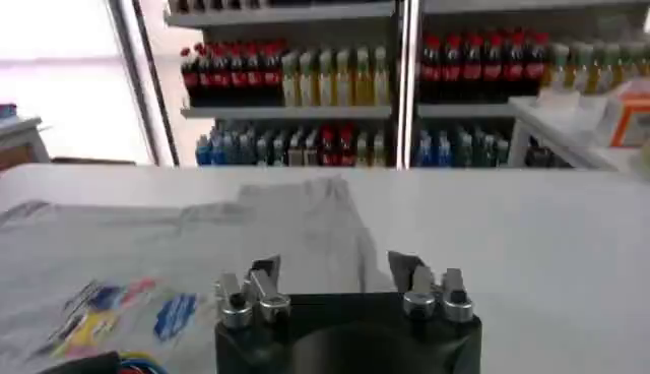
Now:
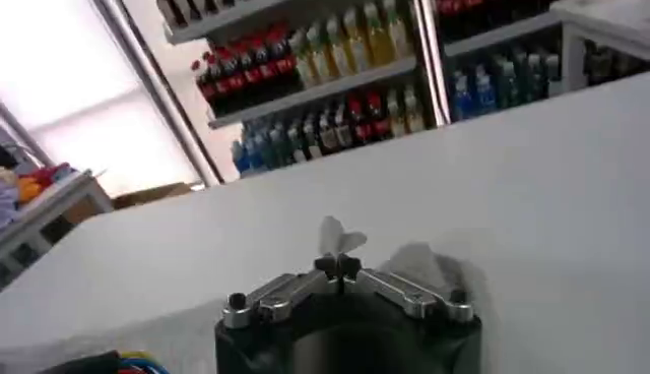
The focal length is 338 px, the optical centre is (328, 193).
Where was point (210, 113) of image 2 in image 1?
[186, 101]
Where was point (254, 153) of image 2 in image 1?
[219, 152]
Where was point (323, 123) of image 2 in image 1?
[293, 143]
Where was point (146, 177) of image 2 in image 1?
[96, 146]
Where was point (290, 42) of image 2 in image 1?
[283, 59]
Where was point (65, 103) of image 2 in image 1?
[30, 45]
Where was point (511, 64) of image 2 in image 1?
[470, 138]
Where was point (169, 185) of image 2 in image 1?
[118, 160]
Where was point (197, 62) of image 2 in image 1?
[188, 50]
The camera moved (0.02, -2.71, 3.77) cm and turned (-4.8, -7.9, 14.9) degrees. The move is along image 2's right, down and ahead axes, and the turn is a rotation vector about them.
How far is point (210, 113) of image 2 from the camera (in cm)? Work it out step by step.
Match in image 1: (186, 101)
Lens distortion: small
Without the rotation = (186, 101) rotated by (4.8, 7.9, -14.9) degrees = (214, 109)
Shift in x = 214 - 210 = 4 px, too small to triangulate
Estimated depth ≈ 146.5 cm
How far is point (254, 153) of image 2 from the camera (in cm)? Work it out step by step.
Match in image 1: (219, 152)
Lens distortion: small
Without the rotation = (219, 152) rotated by (4.8, 7.9, -14.9) degrees = (257, 148)
Shift in y = 148 - 153 = -5 px, too small to triangulate
Estimated depth ≈ 151.3 cm
